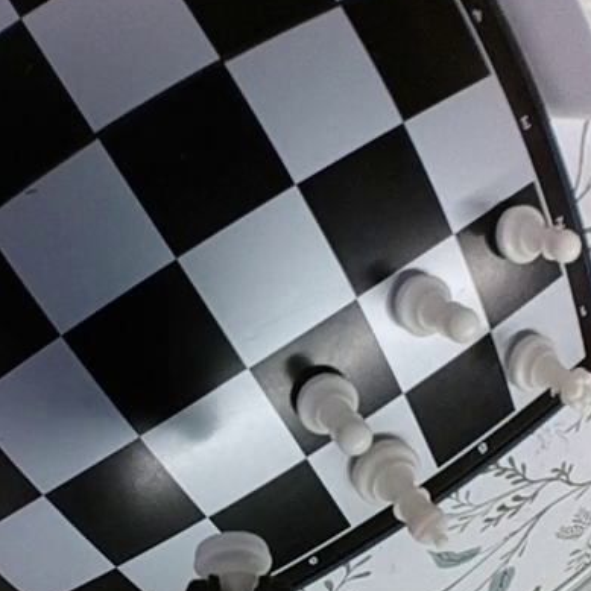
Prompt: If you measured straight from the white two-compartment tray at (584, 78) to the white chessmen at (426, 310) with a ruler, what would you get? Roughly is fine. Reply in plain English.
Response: As the crow flies, the white two-compartment tray at (584, 78) to the white chessmen at (426, 310) is 8 centimeters.

